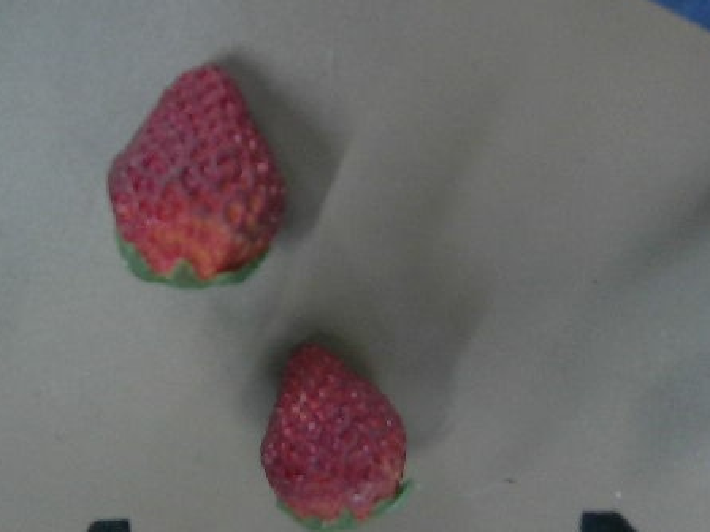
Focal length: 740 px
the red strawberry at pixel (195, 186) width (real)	3.0 cm
